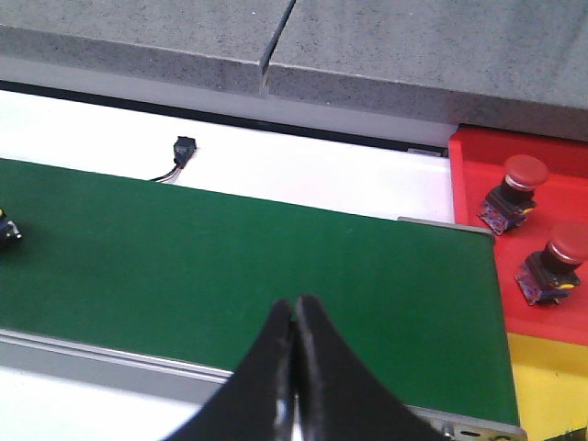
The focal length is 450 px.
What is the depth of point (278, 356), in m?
0.086
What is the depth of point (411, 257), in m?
0.346
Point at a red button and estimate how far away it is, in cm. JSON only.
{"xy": [525, 169], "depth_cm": 40.7}
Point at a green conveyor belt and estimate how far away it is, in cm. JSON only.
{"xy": [133, 265], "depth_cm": 33.1}
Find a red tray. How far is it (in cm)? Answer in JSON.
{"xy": [479, 151], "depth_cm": 51.0}
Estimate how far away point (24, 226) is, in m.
0.353
